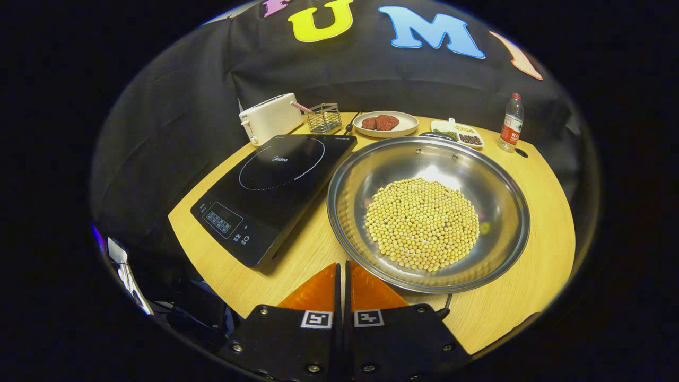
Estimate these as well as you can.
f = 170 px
Operator: How much farther off is the small dish at (x=459, y=129) than the cooktop at (x=275, y=185)?
A) 5.8 in B) 3.5 in
Robot: A)
Operator: how far away is pixel (x=418, y=268) from the camera in this shot
A) 10.2 in B) 6.9 in
Robot: B)
Operator: Of the plate at (x=385, y=123) and pixel (x=259, y=96), which lies nearer to the camera?
A) pixel (x=259, y=96) B) the plate at (x=385, y=123)
Robot: B)
